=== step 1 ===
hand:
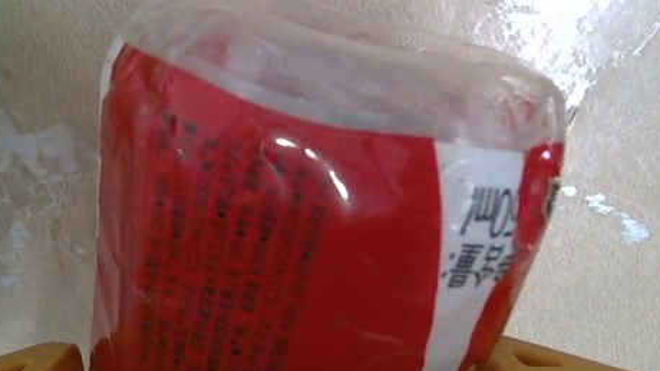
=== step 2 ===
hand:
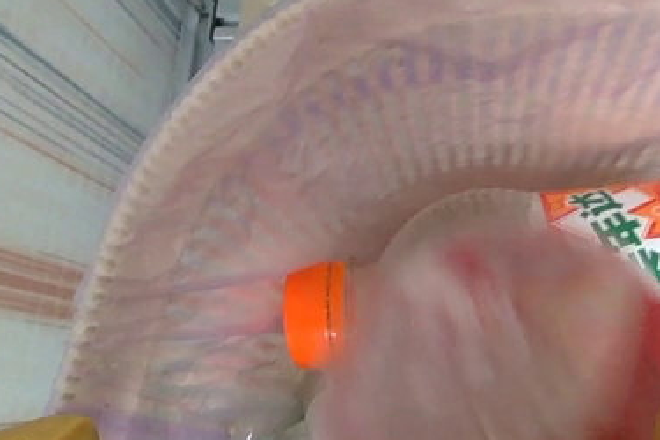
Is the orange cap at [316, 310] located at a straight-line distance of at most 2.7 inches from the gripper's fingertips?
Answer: no
